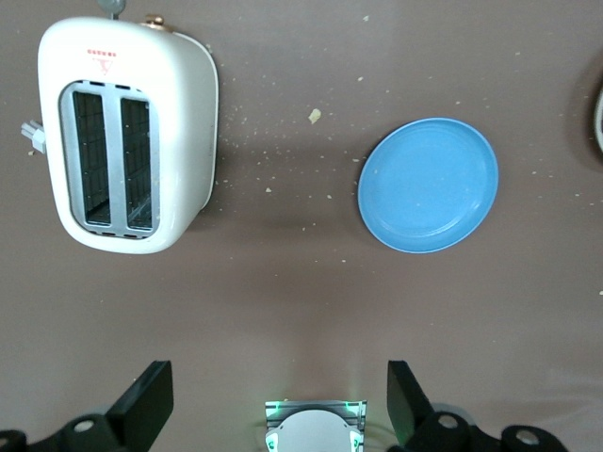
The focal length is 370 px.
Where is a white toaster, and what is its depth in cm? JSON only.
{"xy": [128, 89], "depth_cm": 32.3}
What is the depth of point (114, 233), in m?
0.376
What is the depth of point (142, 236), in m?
0.380
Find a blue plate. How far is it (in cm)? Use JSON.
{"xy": [428, 184], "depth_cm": 52.9}
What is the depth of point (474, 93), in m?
0.486
